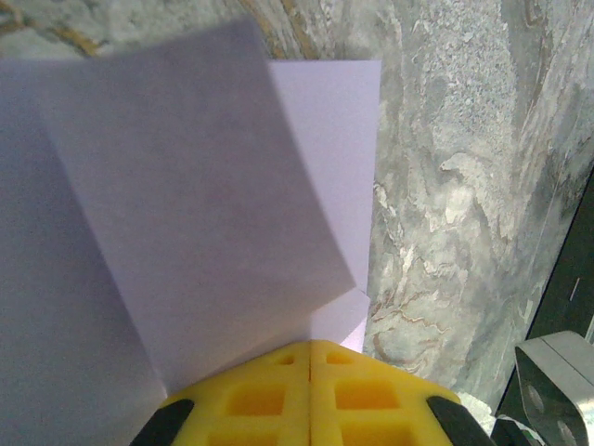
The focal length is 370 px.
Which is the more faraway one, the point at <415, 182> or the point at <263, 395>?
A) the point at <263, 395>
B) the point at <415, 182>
B
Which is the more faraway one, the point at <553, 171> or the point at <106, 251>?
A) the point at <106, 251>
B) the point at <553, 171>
B
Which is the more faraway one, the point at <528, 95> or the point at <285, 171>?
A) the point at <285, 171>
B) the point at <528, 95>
B
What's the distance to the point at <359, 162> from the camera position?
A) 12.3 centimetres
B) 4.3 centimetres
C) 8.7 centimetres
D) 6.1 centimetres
C
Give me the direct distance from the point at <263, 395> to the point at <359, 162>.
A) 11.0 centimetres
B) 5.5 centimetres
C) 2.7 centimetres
B
